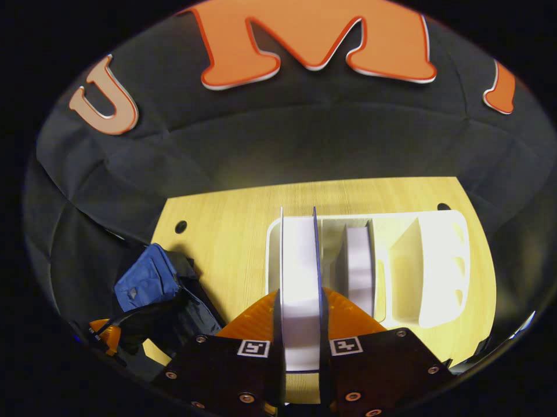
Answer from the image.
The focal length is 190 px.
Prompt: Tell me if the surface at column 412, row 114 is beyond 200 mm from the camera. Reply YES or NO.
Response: YES

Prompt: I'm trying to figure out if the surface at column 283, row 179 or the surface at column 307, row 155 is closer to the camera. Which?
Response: the surface at column 307, row 155

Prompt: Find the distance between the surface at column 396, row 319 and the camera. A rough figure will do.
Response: 256 mm

